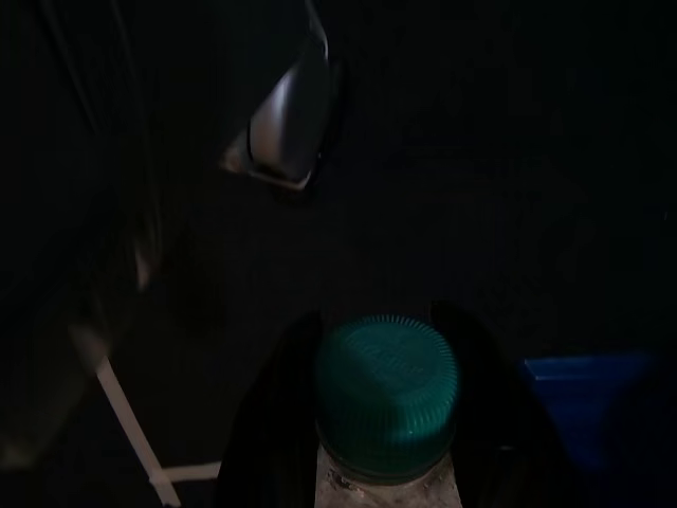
In the real world, how wide is the green ribbed cap, in cm? Answer in a sentence. -> The width across the green ribbed cap works out to 2.3 centimeters.
How far does the green ribbed cap lie from the point of view of this shot, in cm? Answer in a sentence. -> The image puts the green ribbed cap at a depth of 7.3 centimeters.
